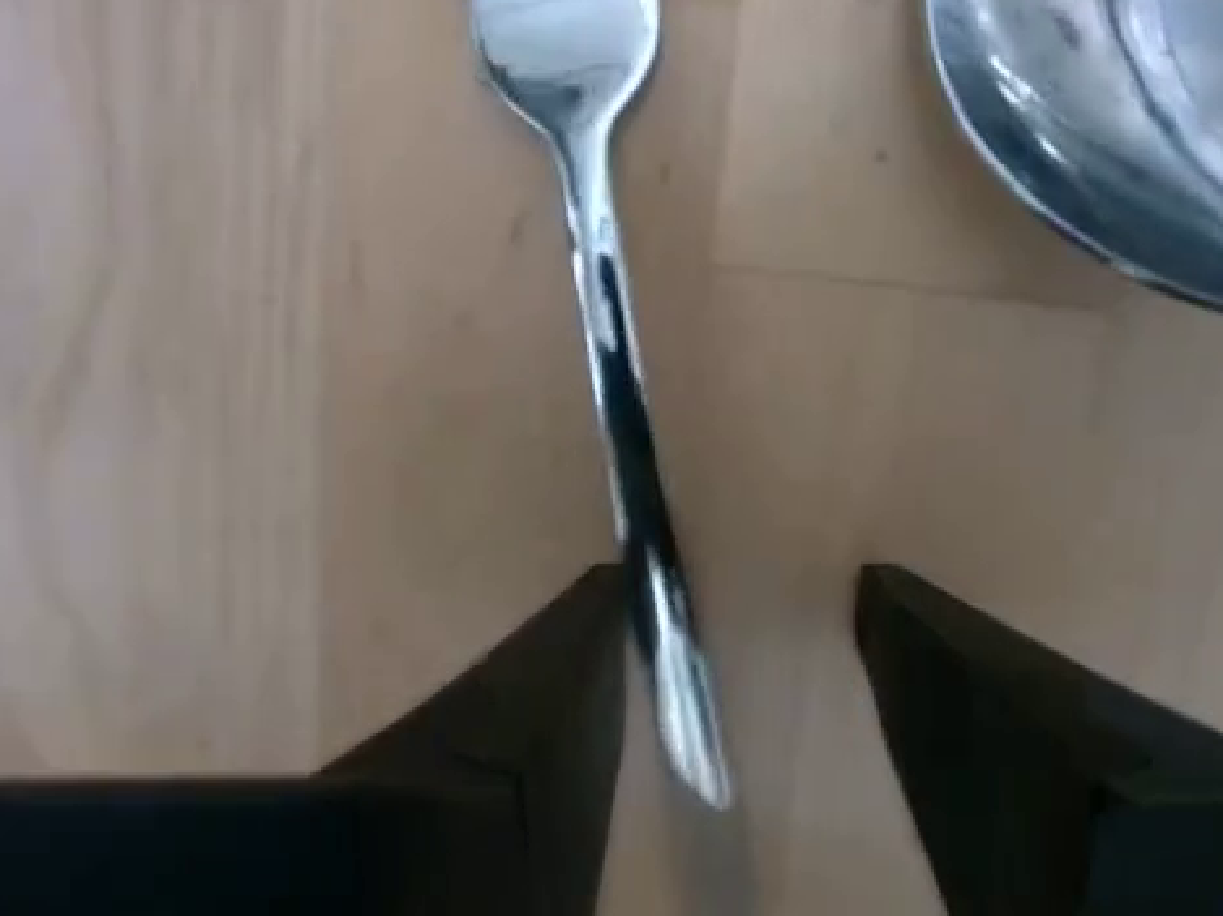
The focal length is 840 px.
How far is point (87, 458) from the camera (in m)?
0.101
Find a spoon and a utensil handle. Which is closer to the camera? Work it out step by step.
Spoon: pixel (1219, 118), depth ≈ 7.0 cm
Utensil handle: pixel (663, 617), depth ≈ 9.8 cm
Depths: 7.0 < 9.8
Closer to the camera: spoon
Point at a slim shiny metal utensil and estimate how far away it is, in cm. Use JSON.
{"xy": [564, 27], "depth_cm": 8.6}
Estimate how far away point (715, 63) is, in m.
0.086
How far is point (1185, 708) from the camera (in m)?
0.095
